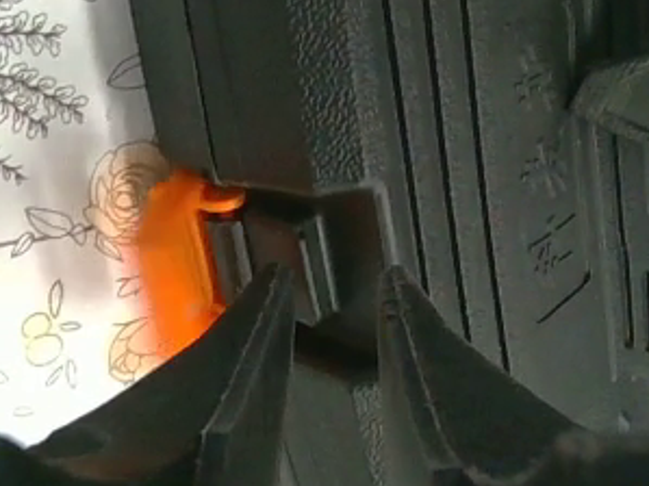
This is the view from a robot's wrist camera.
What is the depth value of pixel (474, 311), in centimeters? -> Approx. 19.6 centimeters
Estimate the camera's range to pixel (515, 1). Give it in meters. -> Approx. 0.185 meters
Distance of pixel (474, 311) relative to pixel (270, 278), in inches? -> Approx. 2.9 inches
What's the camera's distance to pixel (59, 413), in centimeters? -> Approx. 20.5 centimeters
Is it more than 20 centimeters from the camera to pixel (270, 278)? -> No
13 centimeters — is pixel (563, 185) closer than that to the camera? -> No
